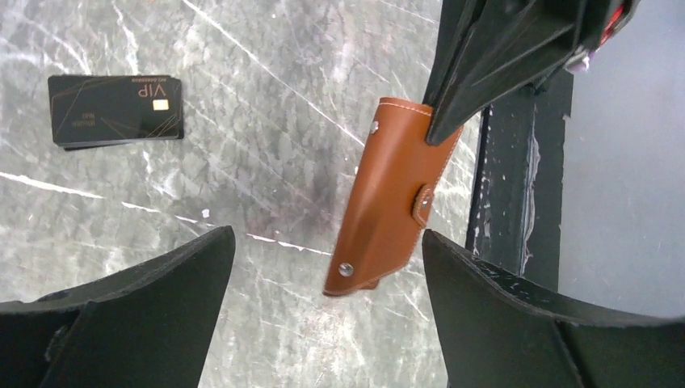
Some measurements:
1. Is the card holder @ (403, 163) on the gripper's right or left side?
right
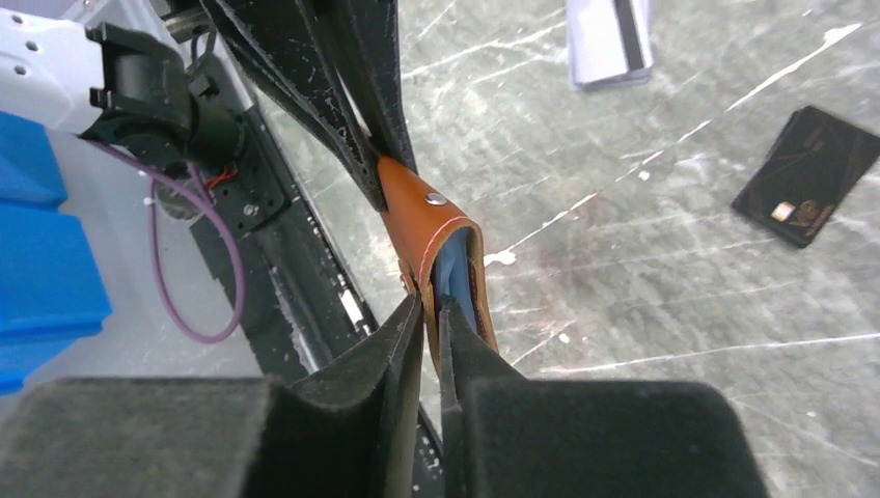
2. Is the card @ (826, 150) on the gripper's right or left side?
right
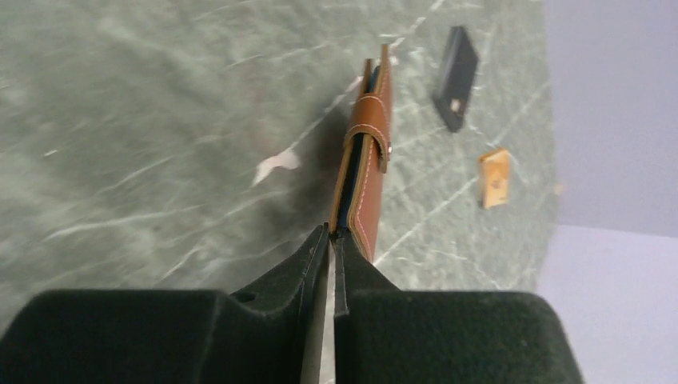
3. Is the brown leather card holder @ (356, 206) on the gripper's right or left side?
right
